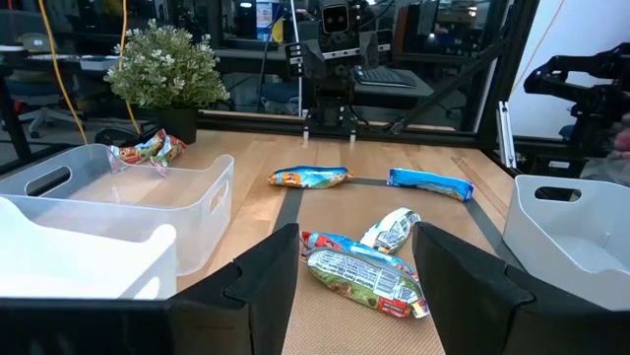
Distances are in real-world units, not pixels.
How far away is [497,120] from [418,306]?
1.950 feet

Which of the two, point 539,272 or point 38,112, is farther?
point 38,112

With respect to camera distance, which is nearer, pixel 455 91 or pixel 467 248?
pixel 467 248

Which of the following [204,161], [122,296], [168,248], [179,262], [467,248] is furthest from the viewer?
[204,161]

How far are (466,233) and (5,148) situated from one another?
3704 mm

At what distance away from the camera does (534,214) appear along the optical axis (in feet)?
1.36

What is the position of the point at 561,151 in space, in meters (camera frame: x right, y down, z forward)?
(0.579, -0.070, 0.749)

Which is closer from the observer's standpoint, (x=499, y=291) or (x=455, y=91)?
(x=499, y=291)

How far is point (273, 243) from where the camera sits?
0.09 metres

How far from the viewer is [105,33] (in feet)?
9.50

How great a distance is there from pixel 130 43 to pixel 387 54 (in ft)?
1.49

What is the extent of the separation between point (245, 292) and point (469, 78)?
764 mm

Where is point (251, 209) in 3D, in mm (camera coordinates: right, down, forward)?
(-92, 40, 444)

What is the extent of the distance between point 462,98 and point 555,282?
0.59 m

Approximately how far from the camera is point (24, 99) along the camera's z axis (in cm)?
331.0

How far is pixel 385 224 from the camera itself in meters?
0.39

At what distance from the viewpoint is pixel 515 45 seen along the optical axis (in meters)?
0.66

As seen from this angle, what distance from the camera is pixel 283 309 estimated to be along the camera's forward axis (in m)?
0.08

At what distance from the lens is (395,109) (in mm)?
1040

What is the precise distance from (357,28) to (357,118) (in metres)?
0.28

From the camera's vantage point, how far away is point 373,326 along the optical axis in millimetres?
280

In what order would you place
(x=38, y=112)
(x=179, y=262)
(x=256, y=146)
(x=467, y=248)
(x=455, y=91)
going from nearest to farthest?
(x=467, y=248) < (x=179, y=262) < (x=256, y=146) < (x=455, y=91) < (x=38, y=112)

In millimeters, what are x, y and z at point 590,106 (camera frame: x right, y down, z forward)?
(634, -174, 734)
